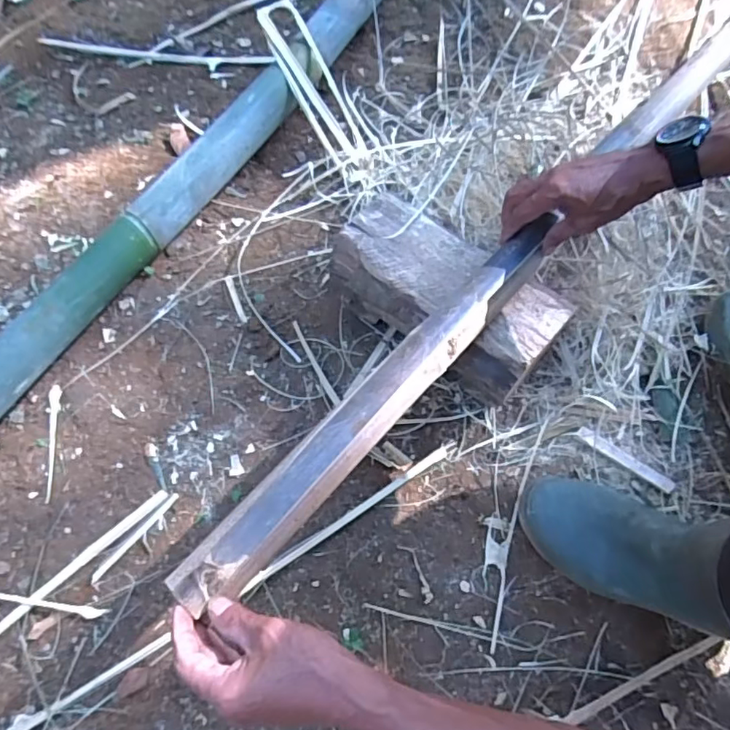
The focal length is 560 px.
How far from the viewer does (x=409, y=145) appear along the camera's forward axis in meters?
0.79

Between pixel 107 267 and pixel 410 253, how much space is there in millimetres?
393

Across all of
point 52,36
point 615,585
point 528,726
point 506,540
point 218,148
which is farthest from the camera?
point 52,36

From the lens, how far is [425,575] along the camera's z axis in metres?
0.61

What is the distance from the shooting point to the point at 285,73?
0.84 metres

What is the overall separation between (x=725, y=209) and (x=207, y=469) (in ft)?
2.59

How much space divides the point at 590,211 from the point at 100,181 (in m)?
0.73

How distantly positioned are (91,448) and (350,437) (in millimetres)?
425

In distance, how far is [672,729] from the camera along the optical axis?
1.835 ft

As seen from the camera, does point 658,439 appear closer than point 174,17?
Yes

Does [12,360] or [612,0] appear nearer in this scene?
[12,360]

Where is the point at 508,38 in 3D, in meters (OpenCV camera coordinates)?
(0.238, -0.542, 0.924)

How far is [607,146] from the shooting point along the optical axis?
2.142 feet

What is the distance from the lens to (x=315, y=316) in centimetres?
76.2

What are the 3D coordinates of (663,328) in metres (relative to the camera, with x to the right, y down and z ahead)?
(0.375, -0.045, 0.699)

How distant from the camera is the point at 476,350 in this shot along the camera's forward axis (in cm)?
60.7

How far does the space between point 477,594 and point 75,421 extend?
1.783 ft

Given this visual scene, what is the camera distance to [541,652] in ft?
1.90

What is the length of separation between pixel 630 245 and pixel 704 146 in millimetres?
227

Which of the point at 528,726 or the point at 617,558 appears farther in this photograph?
the point at 617,558

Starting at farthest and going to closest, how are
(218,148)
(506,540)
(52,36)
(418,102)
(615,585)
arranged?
1. (52,36)
2. (418,102)
3. (218,148)
4. (506,540)
5. (615,585)

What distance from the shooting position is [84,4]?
102.7 centimetres

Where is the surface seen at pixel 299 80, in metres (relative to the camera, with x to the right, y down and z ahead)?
(-0.100, -0.432, 0.844)
